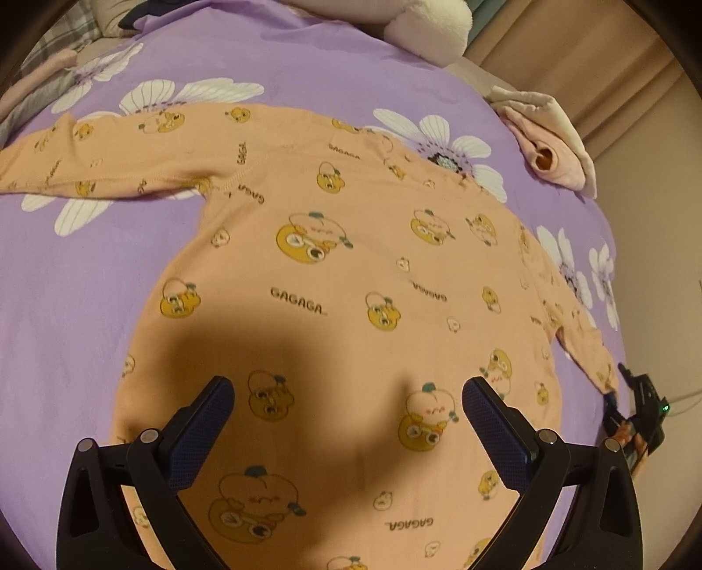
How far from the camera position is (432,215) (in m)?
0.231

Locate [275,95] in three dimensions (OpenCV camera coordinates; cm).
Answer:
(-8.3, -23.0, 23.0)

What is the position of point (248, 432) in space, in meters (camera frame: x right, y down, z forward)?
(-0.048, 0.063, 0.113)

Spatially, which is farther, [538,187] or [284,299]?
[538,187]

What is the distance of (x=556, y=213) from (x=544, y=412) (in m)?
0.391

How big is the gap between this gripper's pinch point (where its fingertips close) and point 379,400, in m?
0.032

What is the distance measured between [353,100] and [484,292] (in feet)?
0.938

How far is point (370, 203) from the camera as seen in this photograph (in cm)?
20.3

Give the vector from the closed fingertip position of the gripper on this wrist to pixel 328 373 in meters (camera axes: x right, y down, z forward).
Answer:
(-0.011, 0.004, 0.011)

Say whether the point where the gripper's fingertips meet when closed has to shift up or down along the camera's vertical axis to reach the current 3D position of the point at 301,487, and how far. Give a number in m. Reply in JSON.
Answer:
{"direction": "down", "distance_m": 0.058}

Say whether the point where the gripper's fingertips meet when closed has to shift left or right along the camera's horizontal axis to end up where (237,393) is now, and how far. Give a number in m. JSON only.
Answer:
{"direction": "left", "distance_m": 0.054}

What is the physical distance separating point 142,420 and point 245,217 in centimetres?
12.8

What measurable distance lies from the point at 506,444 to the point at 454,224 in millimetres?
215

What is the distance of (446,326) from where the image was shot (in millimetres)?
186

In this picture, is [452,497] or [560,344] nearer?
[452,497]

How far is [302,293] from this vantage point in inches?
6.01

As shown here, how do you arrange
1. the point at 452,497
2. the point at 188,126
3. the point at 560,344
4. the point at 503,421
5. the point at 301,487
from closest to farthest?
the point at 503,421, the point at 301,487, the point at 452,497, the point at 188,126, the point at 560,344

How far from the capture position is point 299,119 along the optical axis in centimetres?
20.8

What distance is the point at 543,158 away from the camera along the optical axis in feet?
1.143

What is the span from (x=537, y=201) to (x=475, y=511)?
460mm

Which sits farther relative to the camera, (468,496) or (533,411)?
(533,411)

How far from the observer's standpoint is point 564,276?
0.336 metres

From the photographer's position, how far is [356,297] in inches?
6.55

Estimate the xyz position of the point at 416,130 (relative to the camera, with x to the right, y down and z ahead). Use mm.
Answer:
(90, -231, 307)

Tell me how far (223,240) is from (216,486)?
0.132 metres

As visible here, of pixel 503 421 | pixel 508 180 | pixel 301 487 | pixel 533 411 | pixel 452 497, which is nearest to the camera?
pixel 503 421

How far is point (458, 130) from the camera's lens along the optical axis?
13.61 inches
